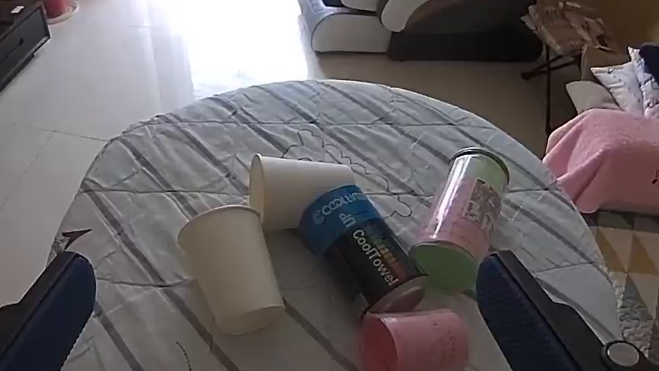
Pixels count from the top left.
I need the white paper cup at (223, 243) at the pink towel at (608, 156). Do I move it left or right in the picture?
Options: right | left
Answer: right
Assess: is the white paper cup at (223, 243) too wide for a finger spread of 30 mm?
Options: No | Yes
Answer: Yes
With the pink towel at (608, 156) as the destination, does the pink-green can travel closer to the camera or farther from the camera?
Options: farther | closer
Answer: farther
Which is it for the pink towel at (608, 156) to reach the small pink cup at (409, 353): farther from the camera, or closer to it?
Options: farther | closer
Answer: closer
